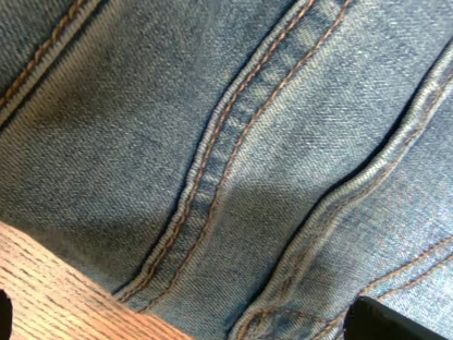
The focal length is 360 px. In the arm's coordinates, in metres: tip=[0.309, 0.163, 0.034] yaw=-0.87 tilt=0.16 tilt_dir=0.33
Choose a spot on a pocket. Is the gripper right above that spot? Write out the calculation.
Pocket: at (408, 241)
Spot straight below the gripper: (172, 252)
Error right in the image: about 0.094 m
Error up in the image: about -0.001 m
Image right, in the arm's axes = (cos(yaw), sin(yaw)) = (cos(-0.87), sin(-0.87)) = (0.645, -0.764)
Image up, in the arm's axes = (-sin(yaw), cos(yaw)) = (0.764, 0.645)
Move = error right * image right + error up * image up = 0.094 * (0.645, -0.764) + (-0.001) * (0.764, 0.645) = (0.060, -0.072) m
Goal = tip + move = (0.309, 0.163) + (0.060, -0.072) = (0.369, 0.091) m
Length of the move = sqrt(0.060^2 + (-0.072)^2) = 0.094 m
Lined up (within 0.02 m)? 0.094 >= 0.02, so no
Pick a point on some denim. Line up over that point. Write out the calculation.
Denim: at (248, 144)
Spot straight below the gripper: (172, 252)
Error right in the image: about 0.026 m
Error up in the image: about 0.038 m
Image right, in the arm's axes = (cos(yaw), sin(yaw)) = (cos(-0.87), sin(-0.87)) = (0.645, -0.764)
Image up, in the arm's axes = (-sin(yaw), cos(yaw)) = (0.764, 0.645)
Move = error right * image right + error up * image up = 0.026 * (0.645, -0.764) + 0.038 * (0.764, 0.645) = (0.046, 0.005) m
Goal = tip + move = (0.309, 0.163) + (0.046, 0.005) = (0.355, 0.168) m
Length of the move = sqrt(0.046^2 + 0.005^2) = 0.046 m
Lined up before moving (within 0.02 m)? 0.046 >= 0.02, so no
